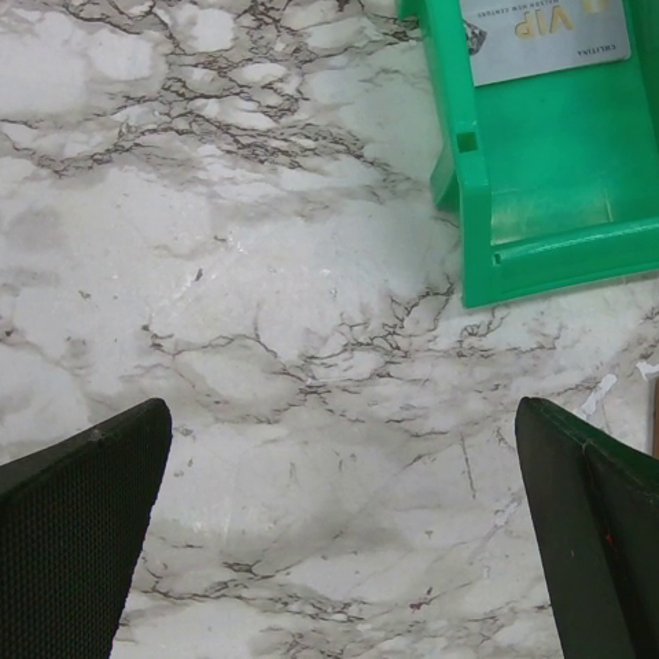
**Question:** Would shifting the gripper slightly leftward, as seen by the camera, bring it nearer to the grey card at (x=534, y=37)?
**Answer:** no

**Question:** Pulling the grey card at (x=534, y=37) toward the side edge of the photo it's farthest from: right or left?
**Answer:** left

